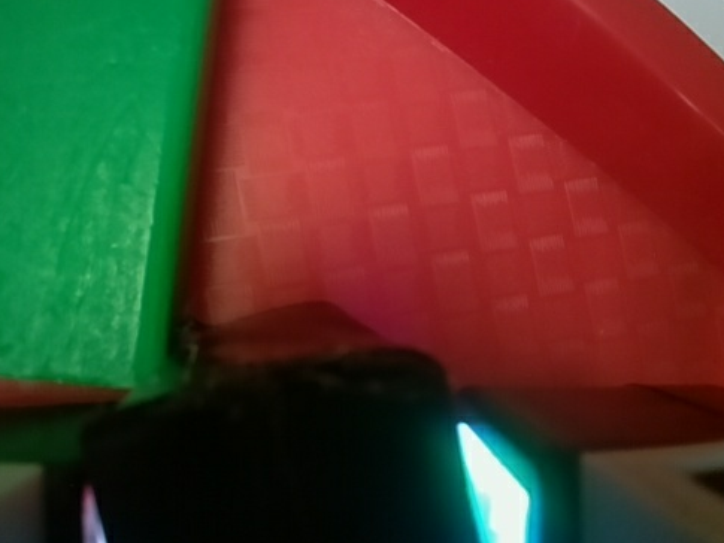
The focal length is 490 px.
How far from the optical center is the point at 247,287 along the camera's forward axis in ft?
0.225

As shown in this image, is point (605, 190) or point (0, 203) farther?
point (605, 190)

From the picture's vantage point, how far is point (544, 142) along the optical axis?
0.082 metres

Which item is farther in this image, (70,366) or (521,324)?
(521,324)

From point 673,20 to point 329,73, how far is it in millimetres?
50

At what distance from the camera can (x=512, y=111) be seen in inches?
3.18

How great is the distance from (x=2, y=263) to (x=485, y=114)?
71 millimetres

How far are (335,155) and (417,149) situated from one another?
0.042 feet

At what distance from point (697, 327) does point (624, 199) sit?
0.083 feet

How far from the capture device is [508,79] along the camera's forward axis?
0.257 feet

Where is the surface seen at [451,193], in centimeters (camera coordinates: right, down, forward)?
(1.4, -1.2, 7.7)

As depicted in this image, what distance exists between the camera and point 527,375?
78 millimetres

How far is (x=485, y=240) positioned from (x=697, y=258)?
0.040 m

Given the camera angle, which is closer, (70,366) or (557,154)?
(70,366)

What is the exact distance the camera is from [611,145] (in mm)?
79

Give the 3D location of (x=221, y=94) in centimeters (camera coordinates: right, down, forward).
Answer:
(-2.0, -2.6, 6.9)

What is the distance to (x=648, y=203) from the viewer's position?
8.4 centimetres

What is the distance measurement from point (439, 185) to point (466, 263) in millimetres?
12

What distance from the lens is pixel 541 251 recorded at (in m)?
0.080

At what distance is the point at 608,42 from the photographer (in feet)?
0.224

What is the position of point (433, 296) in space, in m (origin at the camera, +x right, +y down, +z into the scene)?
(0.011, 0.004, 0.075)
